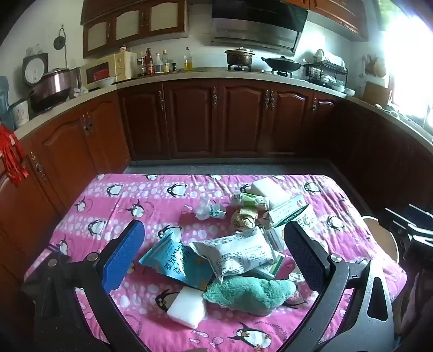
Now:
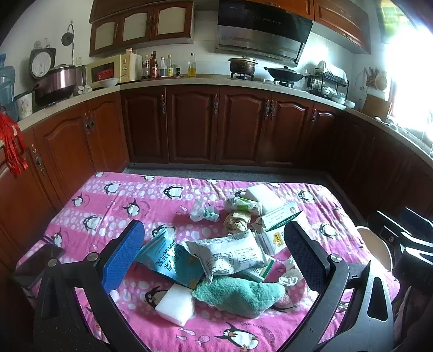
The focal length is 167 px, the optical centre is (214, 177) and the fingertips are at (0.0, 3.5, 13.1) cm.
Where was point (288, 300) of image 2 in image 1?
[299, 296]
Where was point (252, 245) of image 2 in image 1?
[261, 242]
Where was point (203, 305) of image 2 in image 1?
[214, 306]
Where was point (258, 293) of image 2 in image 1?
[269, 291]
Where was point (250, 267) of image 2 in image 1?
[260, 265]
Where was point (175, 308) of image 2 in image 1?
[187, 310]
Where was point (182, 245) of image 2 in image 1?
[189, 247]
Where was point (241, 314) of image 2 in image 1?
[253, 313]
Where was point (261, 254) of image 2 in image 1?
[270, 251]
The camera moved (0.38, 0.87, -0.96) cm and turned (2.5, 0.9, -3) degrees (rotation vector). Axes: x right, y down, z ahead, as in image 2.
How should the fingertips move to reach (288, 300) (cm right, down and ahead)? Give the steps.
Match in image 1: (299, 296)
Lens distortion: too large to triangulate
Estimated depth ≈ 20.3 cm
Right of the camera ≈ 12.6 cm
Down from the camera ≈ 20.8 cm
From the fingertips = (right, down, depth) - fingertips = (12.6, 20.8, 20.3) - (0.0, 3.5, 13.1) = (12.6, 17.3, 7.2) cm
Is that point where the fingertips would close? no
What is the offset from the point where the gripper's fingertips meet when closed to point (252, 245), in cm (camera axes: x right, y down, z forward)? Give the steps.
Match in image 1: (261, 242)
Lens distortion: small
Corrected for the turn = (261, 242) rotated by (-2.5, -0.9, 3) degrees = (255, 253)
Shift in y = 253 - 245 = 8 px, too small to triangulate
Estimated depth ≈ 25.4 cm
Right of the camera ≈ 6.4 cm
Down from the camera ≈ 11.2 cm
From the fingertips = (right, down, depth) - fingertips = (6.4, 11.2, 25.4) - (0.0, 3.5, 13.1) = (6.4, 7.7, 12.3) cm
Is that point where the fingertips would close? no
